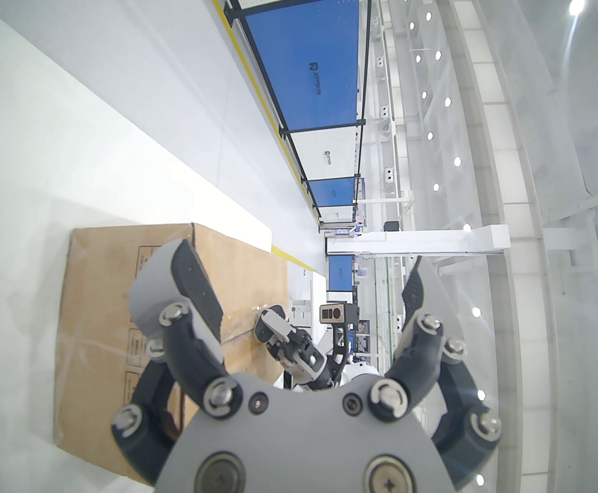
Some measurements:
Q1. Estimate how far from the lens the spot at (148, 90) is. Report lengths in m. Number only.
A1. 1.02

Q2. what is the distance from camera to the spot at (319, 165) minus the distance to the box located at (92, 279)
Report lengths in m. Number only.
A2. 3.45

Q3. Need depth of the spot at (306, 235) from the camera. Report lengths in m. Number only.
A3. 4.73

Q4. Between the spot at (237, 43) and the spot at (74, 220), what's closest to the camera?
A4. spot at (74, 220)

